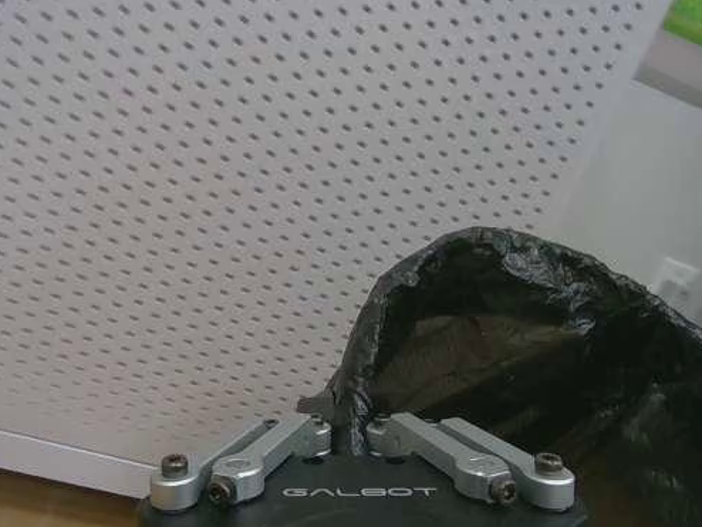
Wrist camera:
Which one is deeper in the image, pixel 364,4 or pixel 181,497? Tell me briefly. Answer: It's pixel 364,4.
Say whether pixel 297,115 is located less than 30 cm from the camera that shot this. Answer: no
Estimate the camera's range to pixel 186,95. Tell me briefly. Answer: I'd estimate 48.6 cm.
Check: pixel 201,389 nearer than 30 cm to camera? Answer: no
